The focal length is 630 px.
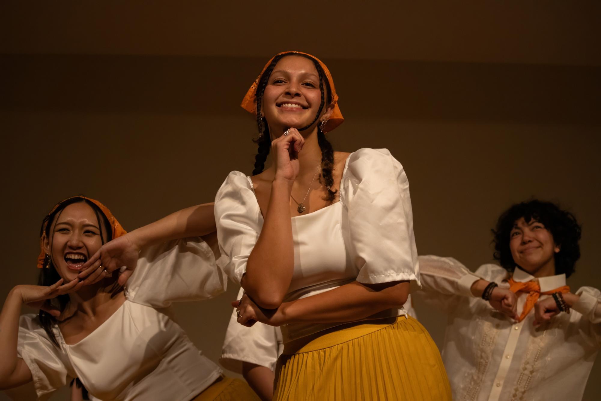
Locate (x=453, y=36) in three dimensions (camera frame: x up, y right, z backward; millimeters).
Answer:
(1013, 943, -3857)

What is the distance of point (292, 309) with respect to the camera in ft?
5.32

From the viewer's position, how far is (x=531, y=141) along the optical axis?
4078 millimetres

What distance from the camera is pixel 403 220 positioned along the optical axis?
5.43ft

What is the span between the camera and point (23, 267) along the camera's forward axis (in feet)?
13.2

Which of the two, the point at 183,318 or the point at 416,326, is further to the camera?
the point at 183,318

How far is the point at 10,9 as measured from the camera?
3812 mm

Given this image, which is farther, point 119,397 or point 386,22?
point 386,22

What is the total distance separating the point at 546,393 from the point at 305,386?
4.85ft

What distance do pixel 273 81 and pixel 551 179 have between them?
2.75 m

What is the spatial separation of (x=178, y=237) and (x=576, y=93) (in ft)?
9.78

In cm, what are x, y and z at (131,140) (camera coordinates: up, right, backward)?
(40, -111, -413)

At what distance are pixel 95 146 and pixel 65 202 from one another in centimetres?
172

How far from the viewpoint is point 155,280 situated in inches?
95.0

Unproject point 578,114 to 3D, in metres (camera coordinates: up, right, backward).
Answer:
(0.56, 1.83, -4.11)

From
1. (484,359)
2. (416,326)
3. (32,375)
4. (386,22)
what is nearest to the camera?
(416,326)

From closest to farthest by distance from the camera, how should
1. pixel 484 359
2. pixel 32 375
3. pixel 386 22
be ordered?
1. pixel 32 375
2. pixel 484 359
3. pixel 386 22

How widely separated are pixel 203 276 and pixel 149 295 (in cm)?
22

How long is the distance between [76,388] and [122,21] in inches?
93.2

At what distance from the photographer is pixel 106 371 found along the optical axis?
7.56 feet

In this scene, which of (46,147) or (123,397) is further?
(46,147)

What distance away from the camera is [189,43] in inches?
157

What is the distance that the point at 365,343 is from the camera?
1.64 m
